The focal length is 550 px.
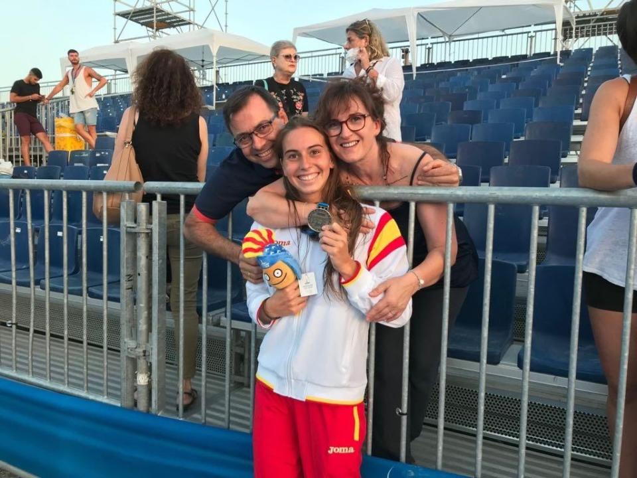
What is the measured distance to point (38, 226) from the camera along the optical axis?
4465 mm

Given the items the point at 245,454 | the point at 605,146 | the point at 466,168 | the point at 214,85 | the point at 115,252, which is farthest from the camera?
the point at 214,85

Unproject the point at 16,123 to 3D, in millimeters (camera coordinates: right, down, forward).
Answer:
(-5307, -2026, 9625)

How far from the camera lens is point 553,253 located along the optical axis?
10.6 ft

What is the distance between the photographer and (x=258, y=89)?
2.02m

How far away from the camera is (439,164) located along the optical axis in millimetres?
1785

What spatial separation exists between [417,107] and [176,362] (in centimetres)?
687

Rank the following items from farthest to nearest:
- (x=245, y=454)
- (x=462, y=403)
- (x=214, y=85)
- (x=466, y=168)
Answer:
(x=214, y=85), (x=466, y=168), (x=462, y=403), (x=245, y=454)

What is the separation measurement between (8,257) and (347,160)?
3.88m

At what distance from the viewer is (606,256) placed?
1.67 meters

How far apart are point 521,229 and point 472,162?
2.05 metres

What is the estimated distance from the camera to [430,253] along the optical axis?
5.90 ft

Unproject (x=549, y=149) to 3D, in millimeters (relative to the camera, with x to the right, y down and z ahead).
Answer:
(2110, -816, 5004)

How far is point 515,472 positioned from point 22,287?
3.61 meters

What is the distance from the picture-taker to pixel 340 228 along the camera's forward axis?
1535mm

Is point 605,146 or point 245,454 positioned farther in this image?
point 245,454

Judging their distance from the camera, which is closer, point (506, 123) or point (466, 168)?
point (466, 168)

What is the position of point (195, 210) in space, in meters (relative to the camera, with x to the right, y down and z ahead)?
(-0.49, -0.11, 2.16)

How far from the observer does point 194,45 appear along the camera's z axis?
601 inches

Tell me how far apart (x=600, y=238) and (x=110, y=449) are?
2160mm

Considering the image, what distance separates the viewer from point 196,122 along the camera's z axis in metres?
2.92

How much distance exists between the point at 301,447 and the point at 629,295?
41.6 inches

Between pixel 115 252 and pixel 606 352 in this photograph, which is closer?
pixel 606 352
